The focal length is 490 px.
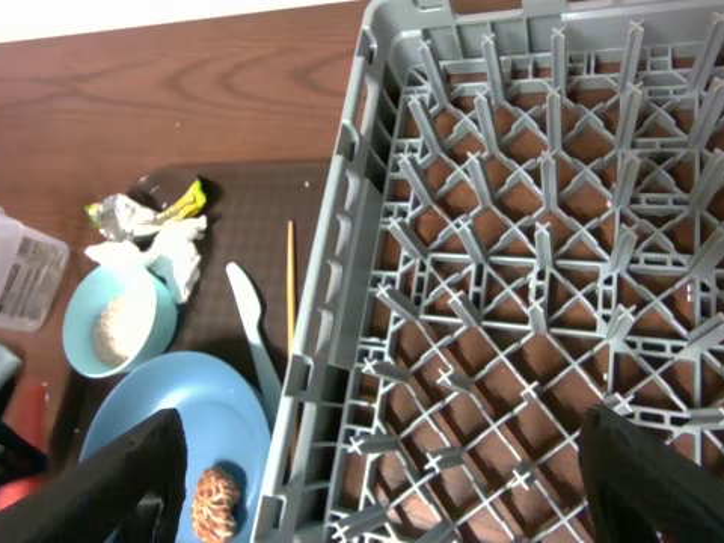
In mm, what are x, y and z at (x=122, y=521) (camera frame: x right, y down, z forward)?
(-39, 41, 81)

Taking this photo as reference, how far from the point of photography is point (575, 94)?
427mm

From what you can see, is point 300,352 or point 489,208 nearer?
point 300,352

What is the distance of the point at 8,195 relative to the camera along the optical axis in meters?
0.71

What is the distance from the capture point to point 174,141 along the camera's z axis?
2.011 ft

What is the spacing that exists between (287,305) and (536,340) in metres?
0.23

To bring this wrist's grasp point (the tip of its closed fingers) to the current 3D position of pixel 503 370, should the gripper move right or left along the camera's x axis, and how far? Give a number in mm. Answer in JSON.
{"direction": "right", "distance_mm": 108}

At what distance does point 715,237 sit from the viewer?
29.5cm

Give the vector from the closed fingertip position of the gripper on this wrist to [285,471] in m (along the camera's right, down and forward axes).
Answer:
(-0.060, 0.112, 0.266)

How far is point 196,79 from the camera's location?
632 millimetres

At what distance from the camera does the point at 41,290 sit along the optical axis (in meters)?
0.58

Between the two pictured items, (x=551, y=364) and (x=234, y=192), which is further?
(x=234, y=192)

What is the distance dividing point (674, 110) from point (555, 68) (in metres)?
0.10

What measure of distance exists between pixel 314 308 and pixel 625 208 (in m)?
0.26

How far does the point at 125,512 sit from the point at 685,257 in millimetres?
389

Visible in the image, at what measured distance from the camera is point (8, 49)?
0.83 m

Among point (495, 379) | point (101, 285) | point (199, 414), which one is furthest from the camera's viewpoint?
point (101, 285)

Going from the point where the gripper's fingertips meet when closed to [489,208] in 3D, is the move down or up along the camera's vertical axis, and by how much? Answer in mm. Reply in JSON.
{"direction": "up", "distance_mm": 89}

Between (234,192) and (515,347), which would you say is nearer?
(515,347)

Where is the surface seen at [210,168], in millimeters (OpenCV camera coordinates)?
(-173, -119, 571)

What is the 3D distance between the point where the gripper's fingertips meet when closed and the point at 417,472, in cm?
31.8

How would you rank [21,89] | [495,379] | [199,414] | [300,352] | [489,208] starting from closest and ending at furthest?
[300,352]
[495,379]
[489,208]
[199,414]
[21,89]

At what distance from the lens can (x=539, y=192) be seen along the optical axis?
16.02 inches

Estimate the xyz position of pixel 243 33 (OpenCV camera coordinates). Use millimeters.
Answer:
(-149, -301, 625)

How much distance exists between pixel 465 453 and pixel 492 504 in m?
0.04

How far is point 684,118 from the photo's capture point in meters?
0.38

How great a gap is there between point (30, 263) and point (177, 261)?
0.633ft
